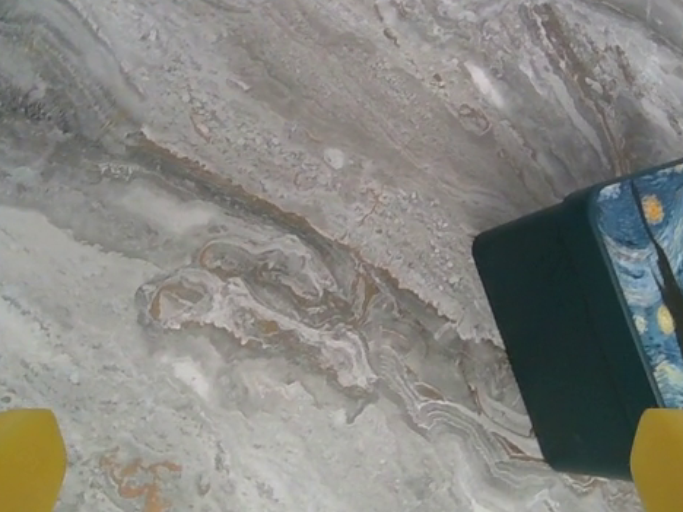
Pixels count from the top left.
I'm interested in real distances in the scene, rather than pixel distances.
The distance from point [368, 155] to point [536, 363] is 12.6 cm.
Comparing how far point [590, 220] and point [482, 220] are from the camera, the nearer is point [590, 220].
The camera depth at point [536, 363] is 27.0 cm.
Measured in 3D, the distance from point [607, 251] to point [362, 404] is 11.7 cm.
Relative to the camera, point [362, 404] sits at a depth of 24.6 cm.
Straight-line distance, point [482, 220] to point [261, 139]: 12.3 cm.
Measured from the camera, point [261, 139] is 25.0 cm away.
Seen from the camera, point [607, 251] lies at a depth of 22.4 cm.
